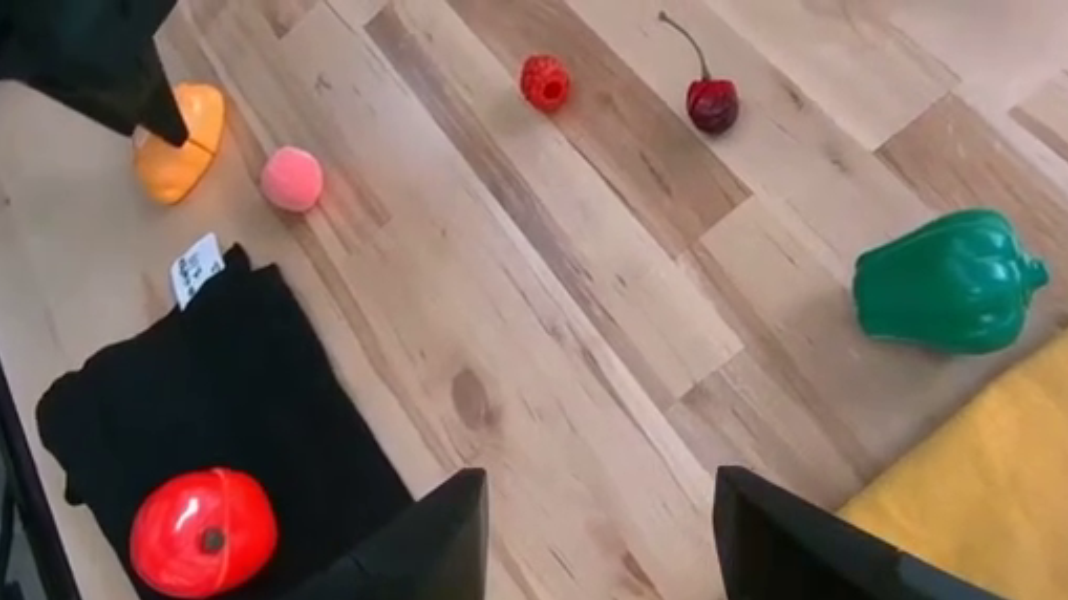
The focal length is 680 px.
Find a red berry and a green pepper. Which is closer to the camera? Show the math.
Red berry: pixel (544, 82), depth ~ 31.5 cm
Green pepper: pixel (951, 277), depth ~ 22.0 cm
Compare the depths: 22.0 < 31.5
Answer: green pepper
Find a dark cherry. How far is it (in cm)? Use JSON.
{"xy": [712, 101], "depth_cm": 28.9}
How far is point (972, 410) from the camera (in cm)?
23.8
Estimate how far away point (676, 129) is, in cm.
30.6
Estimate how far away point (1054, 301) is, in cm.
24.4
